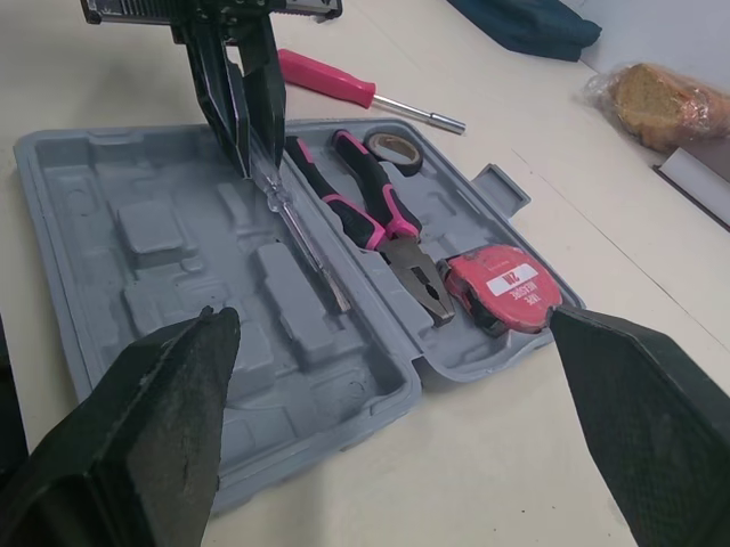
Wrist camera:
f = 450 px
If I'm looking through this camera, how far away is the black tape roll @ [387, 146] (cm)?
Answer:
32.6
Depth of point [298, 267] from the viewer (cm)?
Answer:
21.6
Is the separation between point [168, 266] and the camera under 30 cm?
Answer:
Yes.
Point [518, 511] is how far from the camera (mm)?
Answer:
184
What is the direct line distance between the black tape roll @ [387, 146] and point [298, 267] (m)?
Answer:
0.151
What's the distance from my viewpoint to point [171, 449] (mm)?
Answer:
63
